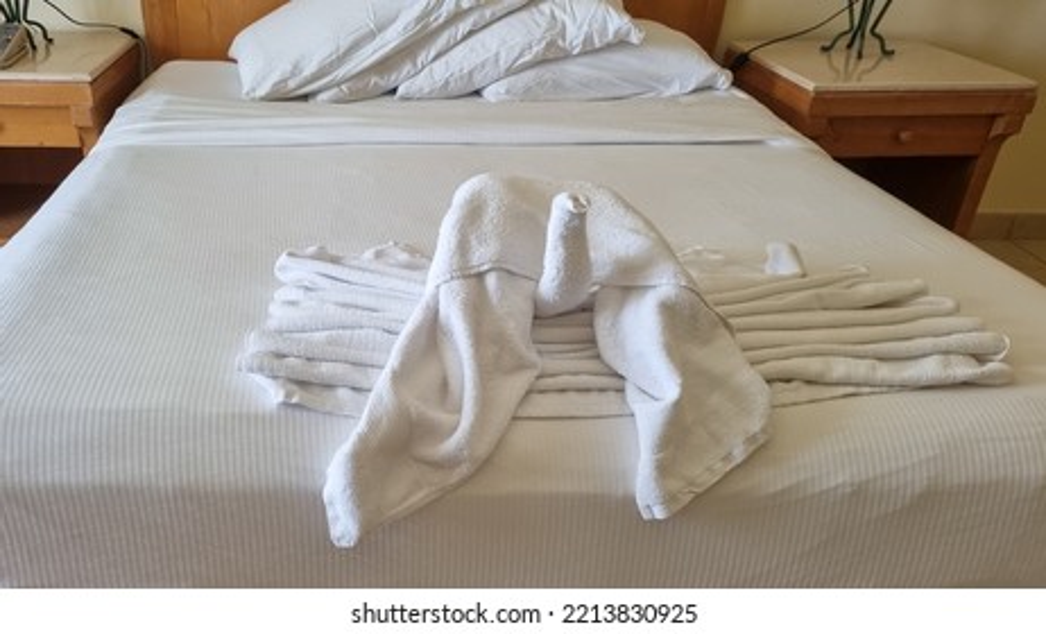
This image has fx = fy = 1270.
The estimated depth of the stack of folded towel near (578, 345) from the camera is 1.27 metres.
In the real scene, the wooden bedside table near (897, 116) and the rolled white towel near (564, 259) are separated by 1.29 metres, point to point.
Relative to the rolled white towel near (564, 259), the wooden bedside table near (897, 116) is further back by 1.08 metres.
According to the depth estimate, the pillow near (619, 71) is 2.17 metres from the camera.
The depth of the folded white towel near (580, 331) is 1.28 metres.
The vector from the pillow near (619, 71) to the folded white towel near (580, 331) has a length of 1.00 metres.
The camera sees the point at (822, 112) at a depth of 2.25 metres.
